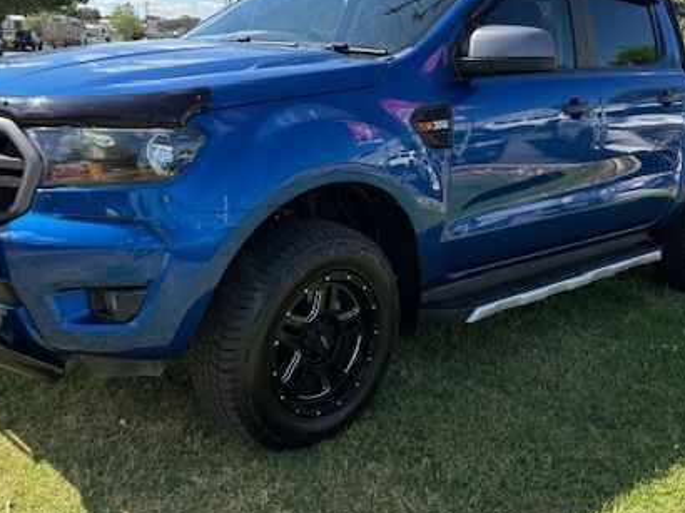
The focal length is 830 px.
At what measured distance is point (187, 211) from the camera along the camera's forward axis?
8.25 feet

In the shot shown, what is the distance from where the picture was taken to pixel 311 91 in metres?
2.81

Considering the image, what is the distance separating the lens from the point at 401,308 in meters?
3.44

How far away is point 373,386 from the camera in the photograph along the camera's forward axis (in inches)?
126

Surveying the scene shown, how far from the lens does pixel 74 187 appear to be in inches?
98.2

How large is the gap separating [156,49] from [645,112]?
253cm

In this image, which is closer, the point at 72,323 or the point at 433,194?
the point at 72,323

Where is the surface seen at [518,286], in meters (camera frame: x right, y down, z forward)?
(0.77, 0.13, 3.66)

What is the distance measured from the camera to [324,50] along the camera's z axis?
323 cm

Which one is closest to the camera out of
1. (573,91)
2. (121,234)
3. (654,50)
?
(121,234)

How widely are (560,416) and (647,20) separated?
8.05ft

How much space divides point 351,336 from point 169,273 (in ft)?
2.79

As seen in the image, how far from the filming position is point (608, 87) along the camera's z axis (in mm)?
4040

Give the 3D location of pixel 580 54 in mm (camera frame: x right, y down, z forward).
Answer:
(1159, -984, 3980)

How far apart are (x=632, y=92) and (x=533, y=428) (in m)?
1.91

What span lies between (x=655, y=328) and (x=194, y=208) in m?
2.93

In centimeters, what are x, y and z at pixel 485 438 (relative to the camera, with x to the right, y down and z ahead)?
(54, 69, 320)

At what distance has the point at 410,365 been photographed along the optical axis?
3.79 meters

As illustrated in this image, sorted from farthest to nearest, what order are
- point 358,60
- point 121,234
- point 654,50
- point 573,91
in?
point 654,50, point 573,91, point 358,60, point 121,234

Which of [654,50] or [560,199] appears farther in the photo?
[654,50]

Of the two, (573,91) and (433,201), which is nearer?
(433,201)

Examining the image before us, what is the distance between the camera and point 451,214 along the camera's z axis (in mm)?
3302

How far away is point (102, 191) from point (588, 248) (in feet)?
8.62
